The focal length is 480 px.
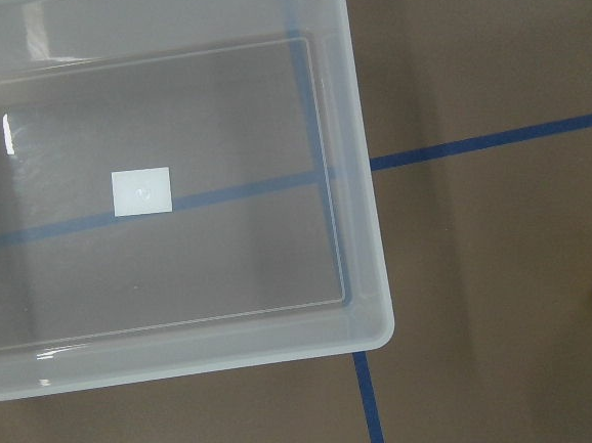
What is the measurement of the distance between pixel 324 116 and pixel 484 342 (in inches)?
8.44

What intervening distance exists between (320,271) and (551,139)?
20.8cm

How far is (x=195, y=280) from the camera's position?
0.367 m

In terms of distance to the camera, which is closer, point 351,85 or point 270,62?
point 351,85

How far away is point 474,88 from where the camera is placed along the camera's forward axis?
37.7 cm

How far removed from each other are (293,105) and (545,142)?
7.82 inches

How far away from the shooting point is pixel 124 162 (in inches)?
14.60

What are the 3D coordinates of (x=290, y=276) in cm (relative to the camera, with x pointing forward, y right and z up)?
(36.7, -0.4, -4.3)

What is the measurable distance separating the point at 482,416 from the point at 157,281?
10.67 inches

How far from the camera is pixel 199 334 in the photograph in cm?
36.1

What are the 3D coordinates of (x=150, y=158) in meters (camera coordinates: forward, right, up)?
(0.371, -0.114, 0.049)

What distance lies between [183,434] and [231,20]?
0.313m

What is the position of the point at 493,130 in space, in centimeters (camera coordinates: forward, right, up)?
(37.5, 15.4, 7.1)

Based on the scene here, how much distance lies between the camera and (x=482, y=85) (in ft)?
1.237

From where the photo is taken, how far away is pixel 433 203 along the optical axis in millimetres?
372

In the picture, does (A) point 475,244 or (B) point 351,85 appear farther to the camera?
(A) point 475,244

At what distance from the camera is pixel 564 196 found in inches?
14.68

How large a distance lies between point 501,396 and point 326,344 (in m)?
0.181

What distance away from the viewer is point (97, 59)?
37.4 cm

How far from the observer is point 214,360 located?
26.6 centimetres
